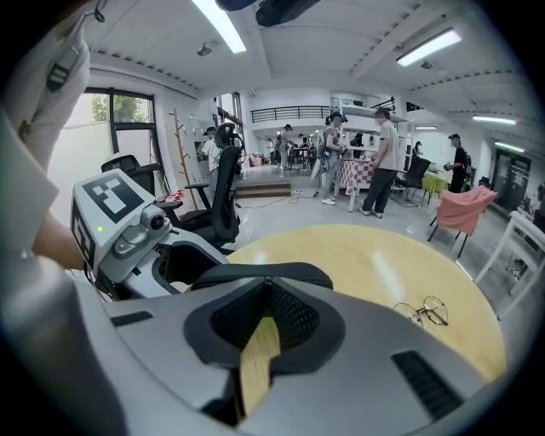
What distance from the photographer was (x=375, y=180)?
4.790 ft

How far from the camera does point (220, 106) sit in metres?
3.849

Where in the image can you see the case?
[299,272]

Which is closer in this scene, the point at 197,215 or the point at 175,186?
the point at 197,215

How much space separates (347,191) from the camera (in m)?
1.719

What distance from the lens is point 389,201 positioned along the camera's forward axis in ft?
6.861

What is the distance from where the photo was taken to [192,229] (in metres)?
1.011

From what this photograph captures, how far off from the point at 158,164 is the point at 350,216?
12.030 feet

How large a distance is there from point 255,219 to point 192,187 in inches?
43.92

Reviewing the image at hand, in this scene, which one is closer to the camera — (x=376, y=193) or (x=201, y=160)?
(x=376, y=193)

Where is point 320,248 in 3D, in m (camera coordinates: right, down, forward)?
(0.106, 0.071, 0.255)

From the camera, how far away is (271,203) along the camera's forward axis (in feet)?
8.463

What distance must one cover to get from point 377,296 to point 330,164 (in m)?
2.213

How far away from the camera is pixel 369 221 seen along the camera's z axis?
62.50 inches

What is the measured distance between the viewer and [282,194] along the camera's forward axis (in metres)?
2.850

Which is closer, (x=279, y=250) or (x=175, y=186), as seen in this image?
(x=279, y=250)

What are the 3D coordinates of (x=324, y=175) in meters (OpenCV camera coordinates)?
(1.205, -0.871, 2.688)

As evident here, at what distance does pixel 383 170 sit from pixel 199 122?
11.339 ft
